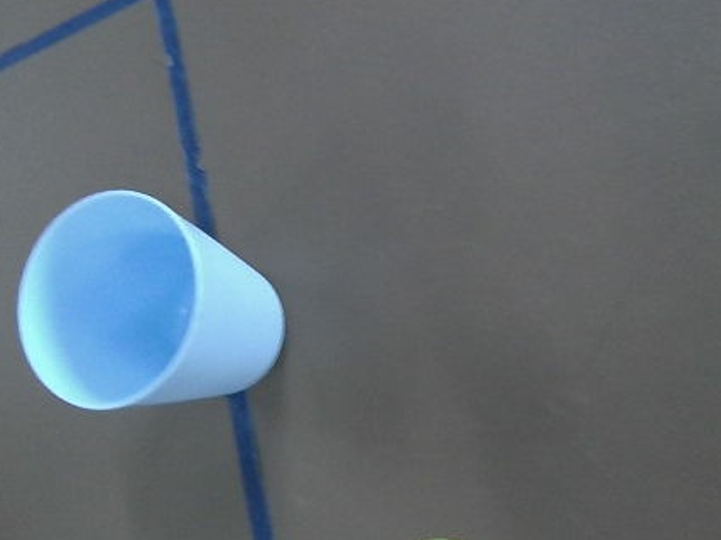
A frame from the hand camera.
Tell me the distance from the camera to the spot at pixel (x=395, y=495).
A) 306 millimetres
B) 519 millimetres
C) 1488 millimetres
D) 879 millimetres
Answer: A) 306 millimetres
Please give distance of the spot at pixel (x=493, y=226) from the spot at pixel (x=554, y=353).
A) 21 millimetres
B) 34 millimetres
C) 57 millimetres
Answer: C) 57 millimetres
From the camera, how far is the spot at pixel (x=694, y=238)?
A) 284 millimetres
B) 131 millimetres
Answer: A) 284 millimetres
